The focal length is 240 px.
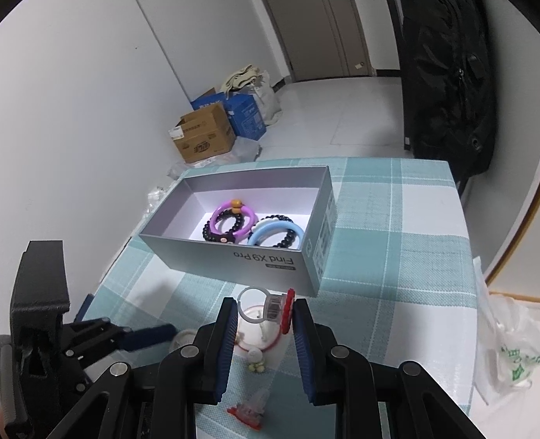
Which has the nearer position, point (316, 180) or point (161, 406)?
point (161, 406)

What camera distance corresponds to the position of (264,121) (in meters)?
1.49

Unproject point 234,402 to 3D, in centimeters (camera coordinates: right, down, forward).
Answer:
(-2.6, 13.5, 14.0)

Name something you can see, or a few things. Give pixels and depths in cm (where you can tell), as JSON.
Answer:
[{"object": "black backpack", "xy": [447, 69]}, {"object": "white plastic bag", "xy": [517, 356]}, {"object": "brown cardboard box", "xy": [203, 137], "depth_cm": 108.7}, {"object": "blue carton", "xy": [246, 116], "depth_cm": 128.6}]

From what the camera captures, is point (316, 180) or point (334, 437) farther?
point (316, 180)

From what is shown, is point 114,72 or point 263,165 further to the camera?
point 114,72

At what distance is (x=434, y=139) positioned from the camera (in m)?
0.34

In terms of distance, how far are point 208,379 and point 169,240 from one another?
6.41 inches

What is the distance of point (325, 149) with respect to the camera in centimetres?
113.9

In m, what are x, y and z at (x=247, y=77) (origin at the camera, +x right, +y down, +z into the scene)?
(-0.126, -0.850, 1.258)

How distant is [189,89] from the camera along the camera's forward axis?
1.23m

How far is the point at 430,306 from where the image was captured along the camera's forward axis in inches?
5.70

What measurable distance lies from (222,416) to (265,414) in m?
0.04

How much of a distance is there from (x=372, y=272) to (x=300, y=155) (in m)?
1.04

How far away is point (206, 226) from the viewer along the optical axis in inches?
11.37

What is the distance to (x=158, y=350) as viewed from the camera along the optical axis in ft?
0.62

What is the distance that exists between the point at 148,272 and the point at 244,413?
0.22 meters

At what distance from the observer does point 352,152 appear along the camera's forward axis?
1057 millimetres
